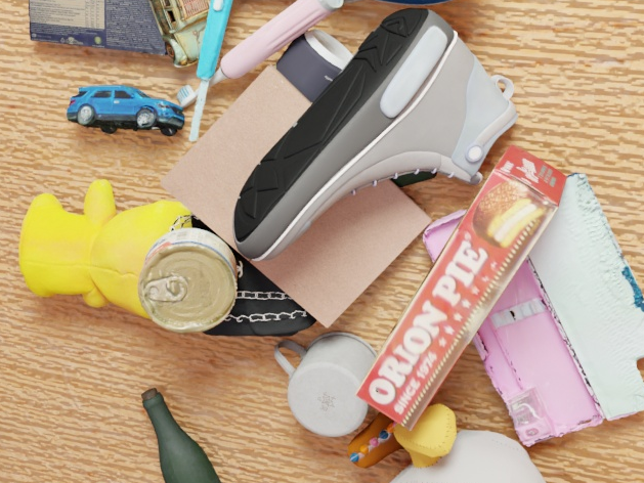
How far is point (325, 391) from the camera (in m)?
0.890
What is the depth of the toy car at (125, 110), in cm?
91.8
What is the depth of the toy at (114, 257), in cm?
95.0
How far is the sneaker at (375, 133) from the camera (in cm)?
80.3
